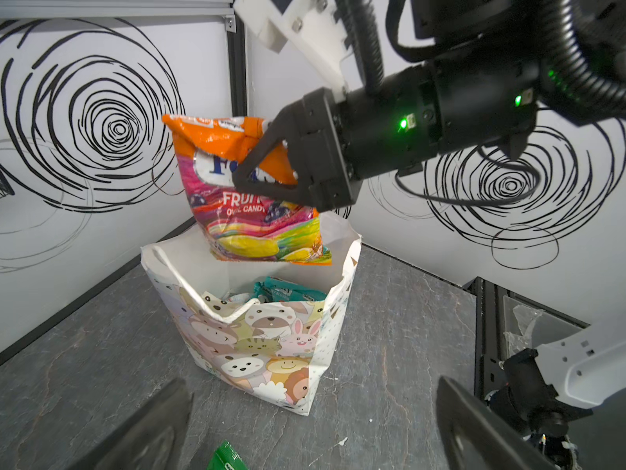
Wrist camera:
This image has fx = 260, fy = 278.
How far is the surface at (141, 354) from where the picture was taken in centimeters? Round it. 45 centimetres
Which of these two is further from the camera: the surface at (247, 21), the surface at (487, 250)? the surface at (487, 250)
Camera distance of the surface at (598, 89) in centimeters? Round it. 12 centimetres
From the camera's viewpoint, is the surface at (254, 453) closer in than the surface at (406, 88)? no
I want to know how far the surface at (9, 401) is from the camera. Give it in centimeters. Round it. 38 centimetres
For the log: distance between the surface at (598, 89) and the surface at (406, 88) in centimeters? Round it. 8 centimetres
